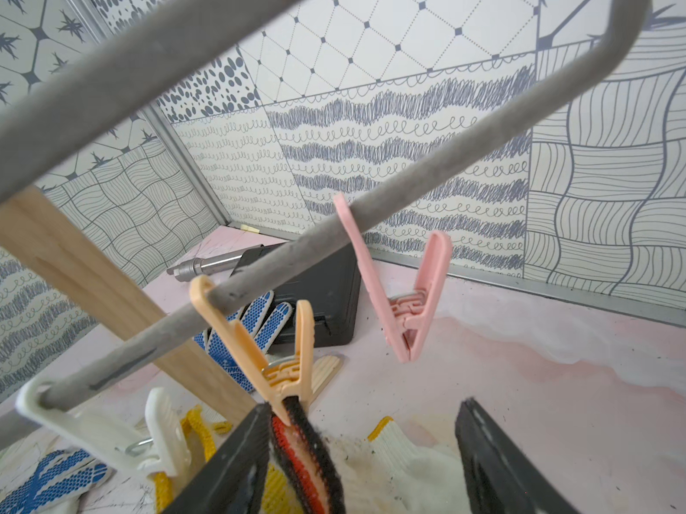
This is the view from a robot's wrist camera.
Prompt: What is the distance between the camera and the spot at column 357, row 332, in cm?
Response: 42.6 centimeters.

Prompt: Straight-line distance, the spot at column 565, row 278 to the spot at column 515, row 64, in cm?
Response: 26.0 centimeters.

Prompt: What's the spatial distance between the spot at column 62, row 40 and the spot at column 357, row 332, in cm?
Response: 79.1 centimeters.

